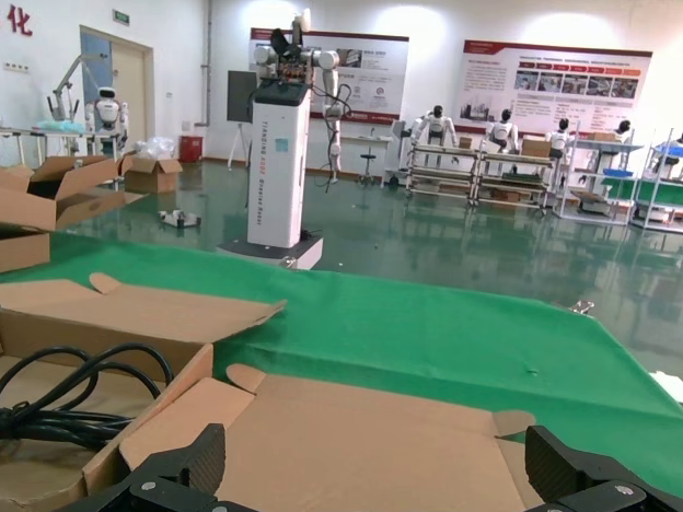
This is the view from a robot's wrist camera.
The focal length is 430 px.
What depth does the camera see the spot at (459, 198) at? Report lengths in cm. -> roughly 630.9 centimetres
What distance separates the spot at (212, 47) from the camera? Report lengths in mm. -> roughly 6741 millimetres
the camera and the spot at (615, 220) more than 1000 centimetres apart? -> no
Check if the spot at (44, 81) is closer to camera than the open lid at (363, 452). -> no
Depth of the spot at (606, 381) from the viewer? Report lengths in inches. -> roughly 21.2 inches
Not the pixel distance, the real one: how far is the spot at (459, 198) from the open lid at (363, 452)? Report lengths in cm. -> roughly 626.5 centimetres
